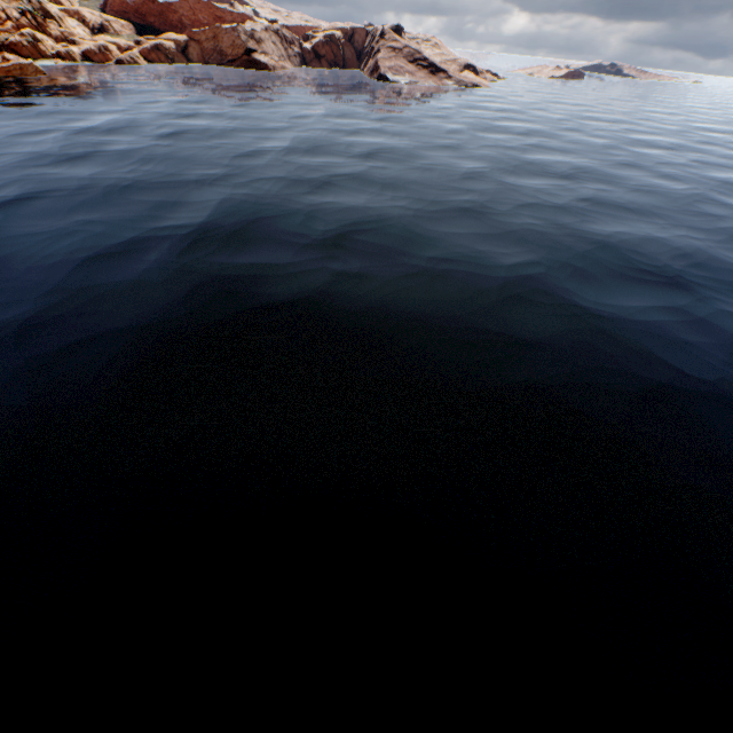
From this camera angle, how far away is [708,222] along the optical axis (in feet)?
92.3

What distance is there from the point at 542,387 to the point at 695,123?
95181 mm

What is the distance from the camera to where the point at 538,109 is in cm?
7056

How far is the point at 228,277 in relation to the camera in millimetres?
17422

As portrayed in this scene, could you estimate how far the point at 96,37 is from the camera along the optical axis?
7919 centimetres

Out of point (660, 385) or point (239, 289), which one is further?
point (239, 289)

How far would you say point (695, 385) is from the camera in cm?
1394

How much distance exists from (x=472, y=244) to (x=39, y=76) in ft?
262

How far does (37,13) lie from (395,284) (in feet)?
354

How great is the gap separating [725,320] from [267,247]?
76.3 feet

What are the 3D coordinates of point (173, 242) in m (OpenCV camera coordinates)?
(-10.37, -6.68, 19.69)

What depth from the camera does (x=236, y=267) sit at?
18203mm

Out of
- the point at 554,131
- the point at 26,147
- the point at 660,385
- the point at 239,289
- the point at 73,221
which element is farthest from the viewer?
the point at 554,131

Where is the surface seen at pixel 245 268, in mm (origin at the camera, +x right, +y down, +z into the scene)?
(-6001, -4864, 18203)

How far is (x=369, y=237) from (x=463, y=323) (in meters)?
9.21

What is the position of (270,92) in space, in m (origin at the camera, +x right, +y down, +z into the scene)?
(-16.48, -47.27, 63.16)

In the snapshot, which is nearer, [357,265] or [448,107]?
[357,265]

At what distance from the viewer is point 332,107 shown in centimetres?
5594

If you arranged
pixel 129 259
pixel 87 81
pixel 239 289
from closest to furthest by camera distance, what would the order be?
pixel 239 289
pixel 129 259
pixel 87 81

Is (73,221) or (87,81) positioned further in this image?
(87,81)

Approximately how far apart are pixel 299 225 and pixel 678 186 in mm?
37755

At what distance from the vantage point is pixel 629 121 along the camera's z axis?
66.1 m

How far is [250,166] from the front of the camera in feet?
101
